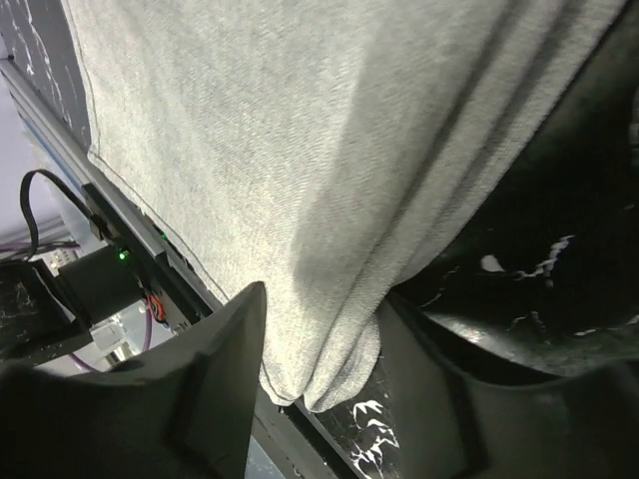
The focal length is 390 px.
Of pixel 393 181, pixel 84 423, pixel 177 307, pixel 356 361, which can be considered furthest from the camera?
pixel 177 307

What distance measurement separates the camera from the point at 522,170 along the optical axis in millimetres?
92

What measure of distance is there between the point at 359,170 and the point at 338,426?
18.8 cm

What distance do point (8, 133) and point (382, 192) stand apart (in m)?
0.626

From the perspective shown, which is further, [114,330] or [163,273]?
[114,330]

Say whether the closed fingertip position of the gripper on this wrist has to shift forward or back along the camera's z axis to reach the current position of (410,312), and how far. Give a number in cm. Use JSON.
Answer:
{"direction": "back", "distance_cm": 3.8}

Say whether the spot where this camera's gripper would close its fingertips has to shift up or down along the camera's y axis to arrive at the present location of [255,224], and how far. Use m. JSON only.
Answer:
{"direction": "up", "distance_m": 0.029}

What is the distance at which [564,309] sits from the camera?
0.330ft

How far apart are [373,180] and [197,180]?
0.463ft

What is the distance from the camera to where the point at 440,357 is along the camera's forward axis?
0.080m

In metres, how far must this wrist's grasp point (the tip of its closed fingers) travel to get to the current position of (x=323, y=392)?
0.065

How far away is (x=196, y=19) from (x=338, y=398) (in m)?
0.178

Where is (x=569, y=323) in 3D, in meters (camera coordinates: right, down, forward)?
(0.065, 0.021, 0.102)

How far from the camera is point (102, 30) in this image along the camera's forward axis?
8.53 inches

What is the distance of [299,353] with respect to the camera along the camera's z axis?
18.2 centimetres

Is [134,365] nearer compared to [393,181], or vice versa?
[134,365]

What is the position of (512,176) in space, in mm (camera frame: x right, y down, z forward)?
(46, -16, 94)

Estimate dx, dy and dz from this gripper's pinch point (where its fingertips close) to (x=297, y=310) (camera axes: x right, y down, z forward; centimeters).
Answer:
(-1.0, 1.0, 2.2)

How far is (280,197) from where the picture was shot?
16.1 cm

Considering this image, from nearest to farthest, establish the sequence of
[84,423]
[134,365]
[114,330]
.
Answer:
[84,423] < [134,365] < [114,330]

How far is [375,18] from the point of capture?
9.2cm

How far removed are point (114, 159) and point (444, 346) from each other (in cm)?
30.3

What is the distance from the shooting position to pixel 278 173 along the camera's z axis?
0.155 meters

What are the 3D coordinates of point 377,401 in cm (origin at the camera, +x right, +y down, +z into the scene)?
(2.7, 7.8, 19.2)

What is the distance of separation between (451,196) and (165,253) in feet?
0.994

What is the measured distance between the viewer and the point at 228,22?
138 mm

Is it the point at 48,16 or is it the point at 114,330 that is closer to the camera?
the point at 48,16
